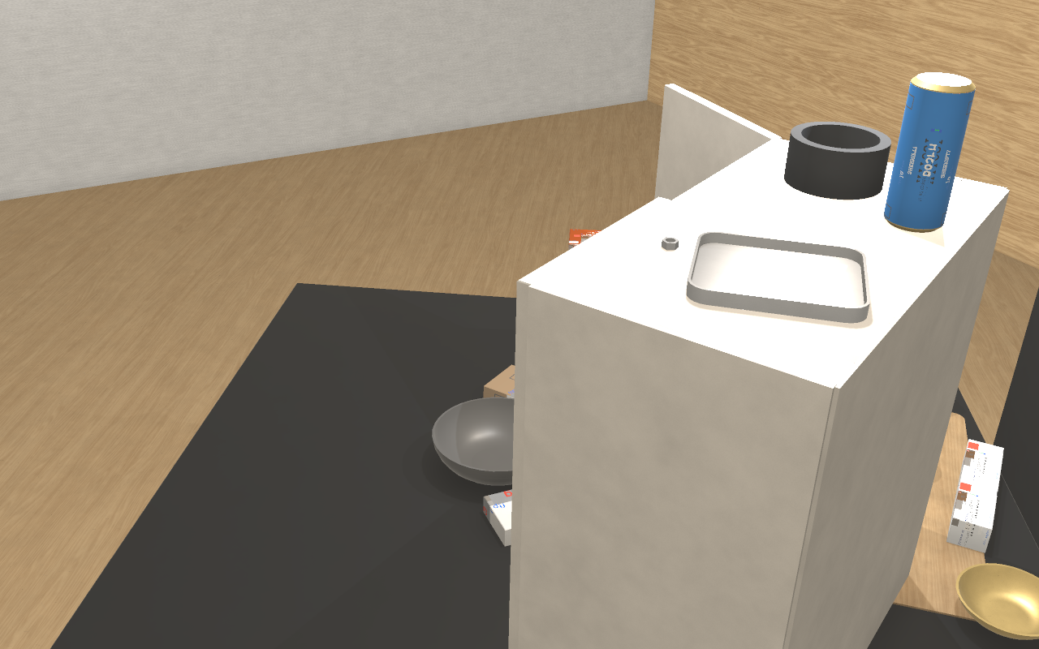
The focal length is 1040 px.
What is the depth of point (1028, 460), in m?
1.81
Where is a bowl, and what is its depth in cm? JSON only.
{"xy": [1002, 599], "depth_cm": 124.2}
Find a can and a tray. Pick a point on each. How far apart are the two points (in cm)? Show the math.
Can: pixel (929, 151), depth ≈ 90.1 cm
Tray: pixel (779, 277), depth ≈ 84.4 cm
Difference across the image ≈ 18.2 cm
Depth difference = 90.1 − 84.4 = 5.7 cm
Total distance = √(difference across the image² + depth difference²) = √(18.2² + 5.7²) = 19.1 cm
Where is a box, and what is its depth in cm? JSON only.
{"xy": [976, 496], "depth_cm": 135.8}
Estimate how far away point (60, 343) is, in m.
3.09
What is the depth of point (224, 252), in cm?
367.7
